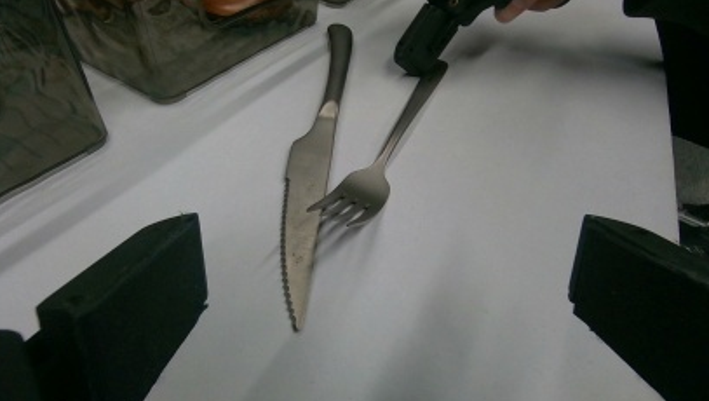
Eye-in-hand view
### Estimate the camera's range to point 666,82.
The camera's distance to point 666,82 comes out to 30.9 cm.

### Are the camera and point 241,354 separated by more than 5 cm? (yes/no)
Yes.

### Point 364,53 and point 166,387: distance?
The distance of point 364,53 from point 166,387 is about 23.4 cm.

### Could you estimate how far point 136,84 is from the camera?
The z-distance from the camera to point 136,84 is 20.2 cm.

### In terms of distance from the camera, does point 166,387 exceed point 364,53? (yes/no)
No.

